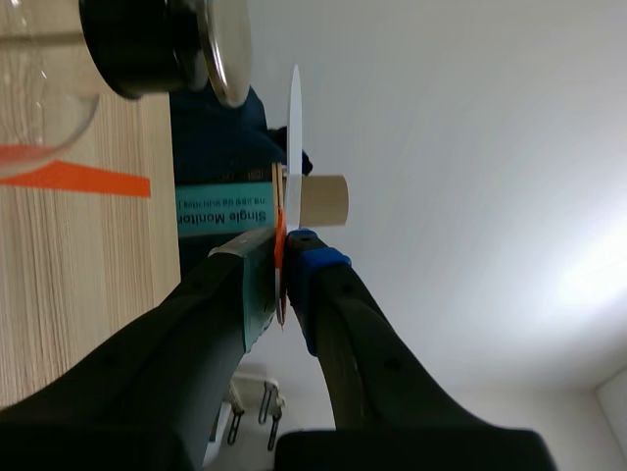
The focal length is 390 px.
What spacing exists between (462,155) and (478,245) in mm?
406

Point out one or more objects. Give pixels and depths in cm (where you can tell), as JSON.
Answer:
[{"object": "disc", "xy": [293, 117]}, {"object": "cap", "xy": [220, 50], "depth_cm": 10.5}]

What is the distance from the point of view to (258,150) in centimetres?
50.6

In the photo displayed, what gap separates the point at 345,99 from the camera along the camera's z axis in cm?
95.1

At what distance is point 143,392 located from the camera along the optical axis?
0.06m

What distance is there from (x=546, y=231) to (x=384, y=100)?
2.490 ft

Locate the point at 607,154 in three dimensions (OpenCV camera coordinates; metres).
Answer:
(0.815, -0.222, 1.069)

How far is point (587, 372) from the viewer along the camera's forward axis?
2.09m

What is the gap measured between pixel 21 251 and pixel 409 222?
1.14m

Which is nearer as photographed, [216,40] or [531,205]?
[216,40]

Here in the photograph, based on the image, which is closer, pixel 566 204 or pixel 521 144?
pixel 521 144

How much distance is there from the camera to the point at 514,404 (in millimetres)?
2310

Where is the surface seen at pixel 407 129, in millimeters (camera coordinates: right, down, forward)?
(231, -275, 1011)

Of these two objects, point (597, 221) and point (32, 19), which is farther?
point (597, 221)

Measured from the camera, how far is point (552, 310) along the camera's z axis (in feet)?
5.39

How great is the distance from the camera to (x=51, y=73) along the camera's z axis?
0.384 ft

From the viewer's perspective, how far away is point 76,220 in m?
0.27

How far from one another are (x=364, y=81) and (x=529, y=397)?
7.484ft
